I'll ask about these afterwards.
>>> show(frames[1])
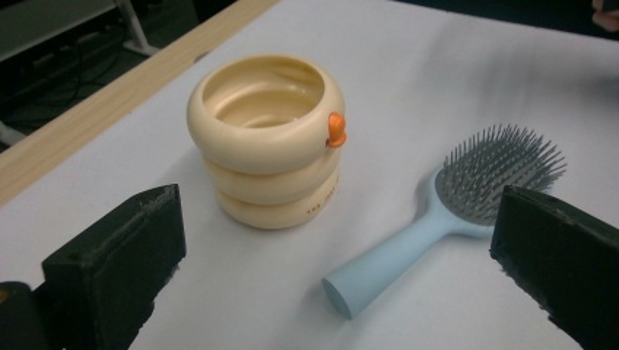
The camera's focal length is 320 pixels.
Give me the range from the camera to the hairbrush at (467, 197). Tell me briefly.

In this image, the depth of the hairbrush at (467, 197) is roughly 23.3 cm.

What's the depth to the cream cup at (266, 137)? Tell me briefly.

The cream cup at (266, 137) appears at a camera distance of 17.5 cm.

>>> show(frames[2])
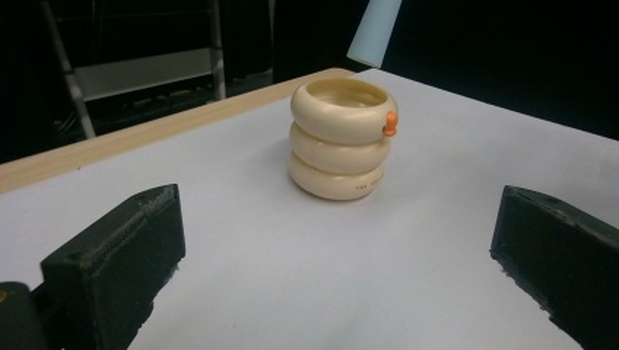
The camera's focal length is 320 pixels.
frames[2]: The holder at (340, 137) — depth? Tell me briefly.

The camera sees the holder at (340, 137) at a depth of 27.4 cm.

